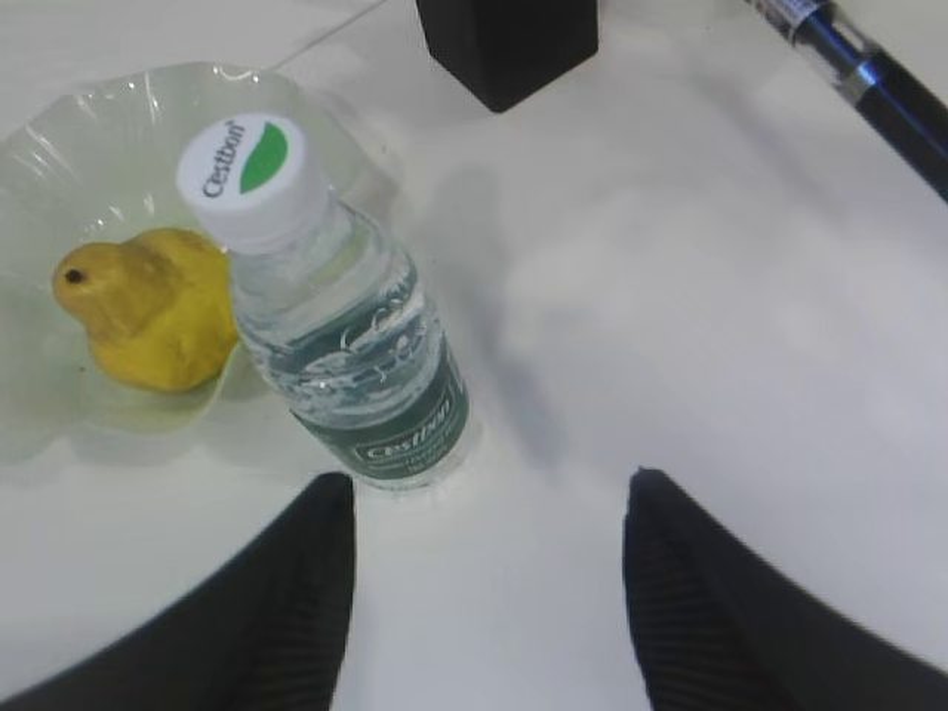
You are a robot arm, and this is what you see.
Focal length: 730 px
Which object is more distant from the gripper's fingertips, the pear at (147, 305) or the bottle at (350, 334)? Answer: pear
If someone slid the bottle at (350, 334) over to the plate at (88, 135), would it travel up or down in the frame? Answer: up
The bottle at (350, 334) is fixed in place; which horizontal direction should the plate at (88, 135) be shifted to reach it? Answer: right
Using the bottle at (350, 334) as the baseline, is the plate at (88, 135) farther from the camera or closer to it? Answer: farther
